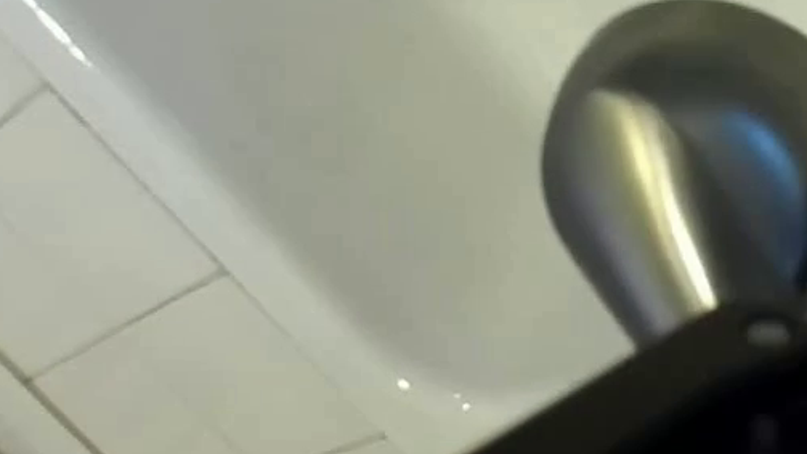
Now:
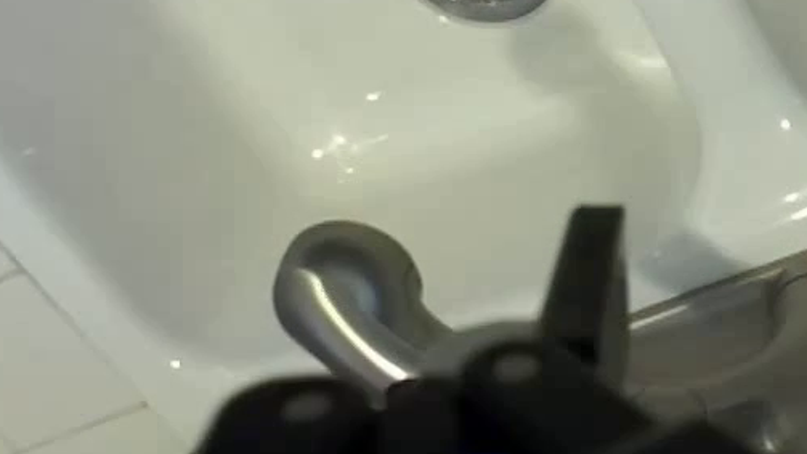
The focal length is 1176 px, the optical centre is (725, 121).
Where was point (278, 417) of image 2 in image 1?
on the gripper
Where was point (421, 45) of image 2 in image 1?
out of view
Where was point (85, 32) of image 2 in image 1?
out of view
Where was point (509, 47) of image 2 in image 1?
out of view
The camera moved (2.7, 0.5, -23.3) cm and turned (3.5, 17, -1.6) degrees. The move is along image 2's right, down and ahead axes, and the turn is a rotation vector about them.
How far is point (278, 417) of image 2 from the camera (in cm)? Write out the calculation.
Same point in image 1: it moves with the camera, so can't triangulate
Depth ≈ 10.5 cm
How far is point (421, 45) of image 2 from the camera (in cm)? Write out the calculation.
Same point in image 1: out of view, so can't triangulate
Depth ≈ 81.5 cm
